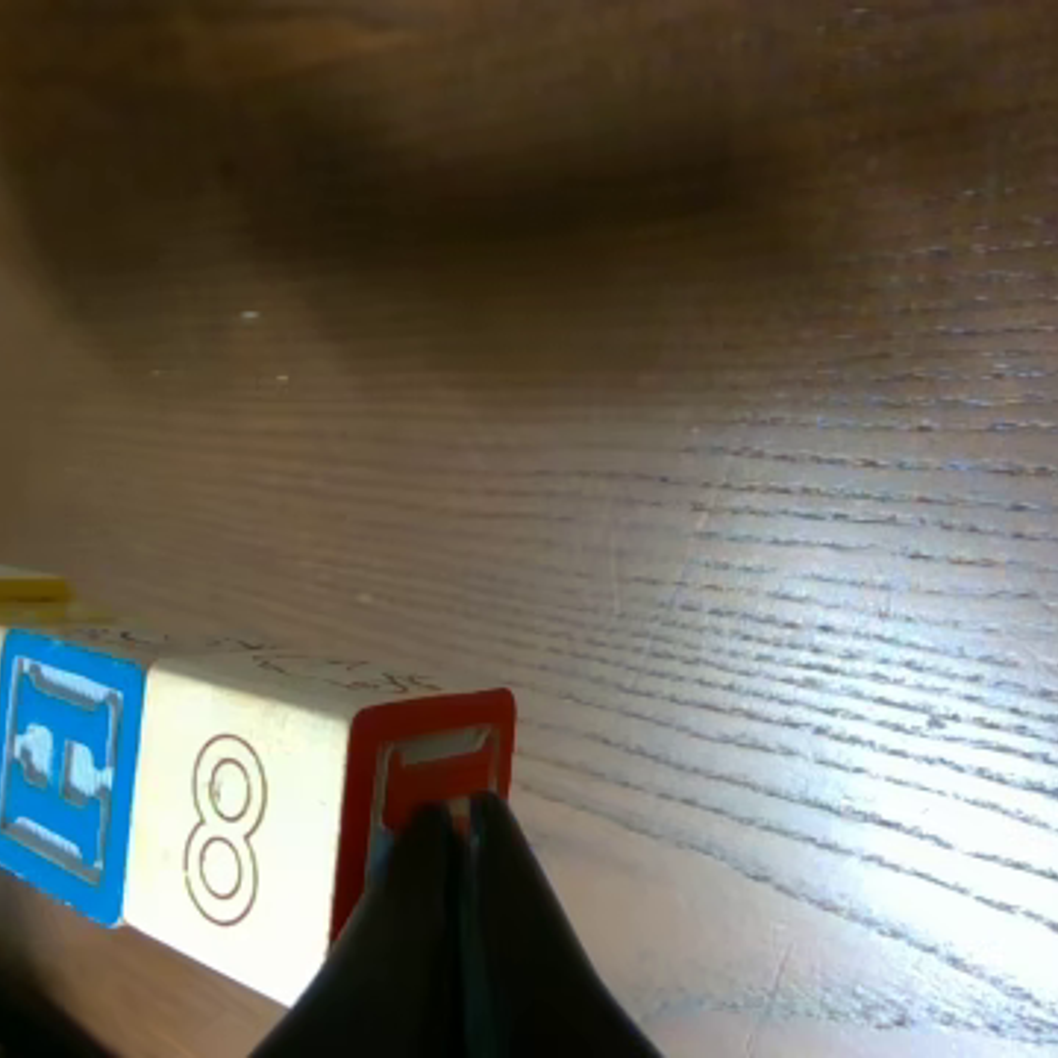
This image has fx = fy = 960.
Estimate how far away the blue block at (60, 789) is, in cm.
11.3
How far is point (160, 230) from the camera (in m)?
0.25
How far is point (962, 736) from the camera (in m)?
0.16
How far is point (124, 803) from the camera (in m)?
0.10
